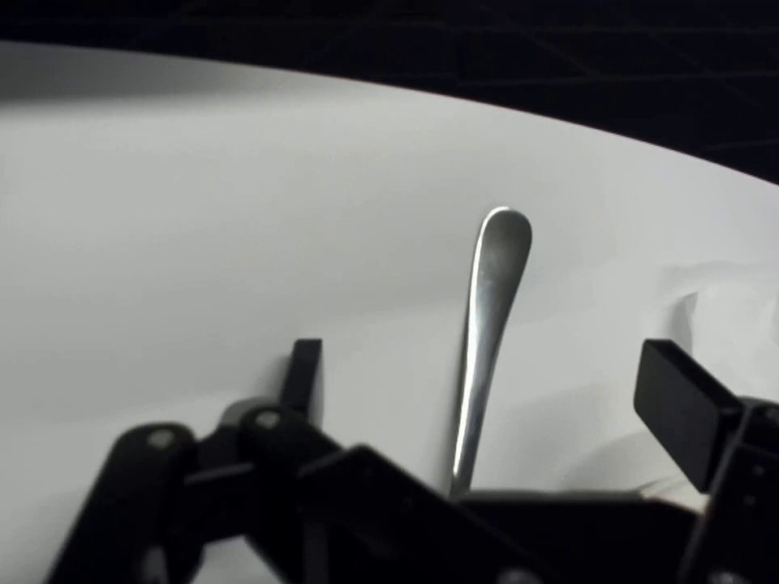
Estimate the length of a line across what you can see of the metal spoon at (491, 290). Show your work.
Real size ≈ 7.6 cm
Edge pixels: (454, 437), (512, 209)
Size in pixels = √((512 - 454)² + (437 - 209)²) = 235 px
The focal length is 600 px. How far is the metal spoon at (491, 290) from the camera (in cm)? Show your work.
Distance from the camera = focal length × real size / size in pixels = 600 × 7.6 / 235 = 19.4 cm
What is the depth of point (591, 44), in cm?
124.8
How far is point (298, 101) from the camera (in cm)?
17.5
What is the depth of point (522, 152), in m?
0.201
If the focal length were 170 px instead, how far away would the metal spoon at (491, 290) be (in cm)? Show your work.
Distance from the camera = focal length × real size / size in pixels = 170 × 7.6 / 235 = 5.5 cm
